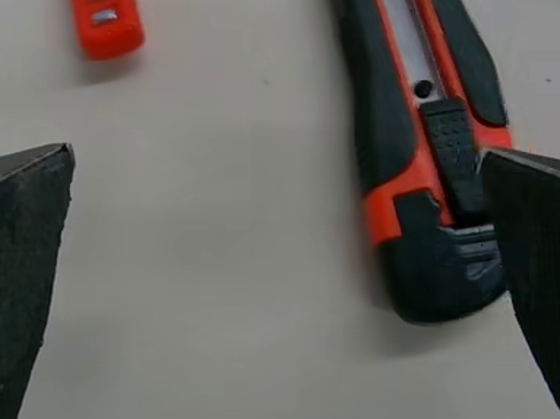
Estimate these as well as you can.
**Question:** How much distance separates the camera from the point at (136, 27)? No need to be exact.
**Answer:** approximately 17 centimeters

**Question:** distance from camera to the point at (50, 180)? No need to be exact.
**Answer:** approximately 9 centimeters

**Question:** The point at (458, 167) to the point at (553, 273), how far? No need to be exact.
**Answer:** approximately 8 centimeters

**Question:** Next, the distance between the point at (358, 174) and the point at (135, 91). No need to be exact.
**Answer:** approximately 7 centimeters

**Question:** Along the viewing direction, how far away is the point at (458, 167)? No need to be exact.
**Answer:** approximately 15 centimeters

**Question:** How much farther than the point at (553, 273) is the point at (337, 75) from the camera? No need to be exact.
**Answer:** approximately 10 centimeters

